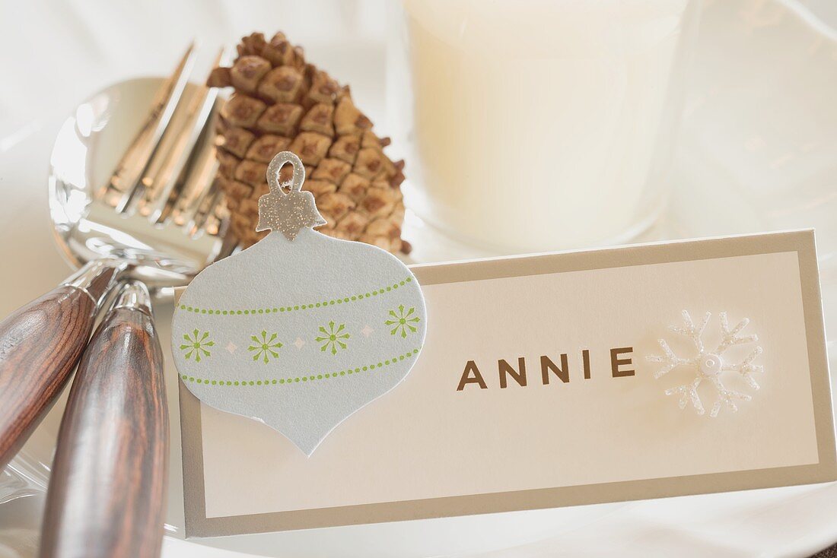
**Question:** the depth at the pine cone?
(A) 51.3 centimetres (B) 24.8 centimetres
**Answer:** (B) 24.8 centimetres

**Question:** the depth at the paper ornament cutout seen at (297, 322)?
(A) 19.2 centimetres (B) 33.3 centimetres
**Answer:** (A) 19.2 centimetres

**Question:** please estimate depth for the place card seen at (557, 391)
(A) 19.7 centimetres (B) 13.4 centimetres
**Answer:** (A) 19.7 centimetres

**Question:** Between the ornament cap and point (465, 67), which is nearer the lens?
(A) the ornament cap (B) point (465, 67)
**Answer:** (A) the ornament cap

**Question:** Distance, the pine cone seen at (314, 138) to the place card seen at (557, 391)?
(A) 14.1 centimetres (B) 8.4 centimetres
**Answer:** (B) 8.4 centimetres

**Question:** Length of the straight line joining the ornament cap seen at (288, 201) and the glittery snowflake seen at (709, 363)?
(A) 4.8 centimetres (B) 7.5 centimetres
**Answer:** (B) 7.5 centimetres

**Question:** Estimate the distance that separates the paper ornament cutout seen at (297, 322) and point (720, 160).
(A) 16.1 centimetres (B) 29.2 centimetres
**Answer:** (A) 16.1 centimetres

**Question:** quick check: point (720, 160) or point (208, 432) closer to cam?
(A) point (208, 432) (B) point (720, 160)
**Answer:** (A) point (208, 432)

